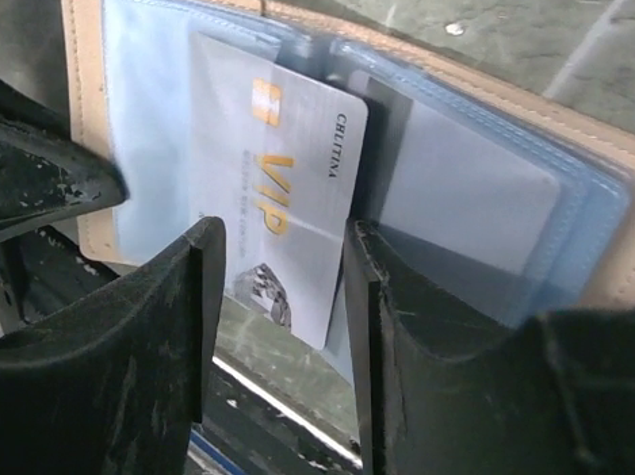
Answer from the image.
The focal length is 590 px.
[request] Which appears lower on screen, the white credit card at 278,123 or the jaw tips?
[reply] The jaw tips are lower in the picture.
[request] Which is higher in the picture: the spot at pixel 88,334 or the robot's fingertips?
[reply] The robot's fingertips are higher in the picture.
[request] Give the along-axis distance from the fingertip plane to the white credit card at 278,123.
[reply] 20 millimetres along the approach axis.
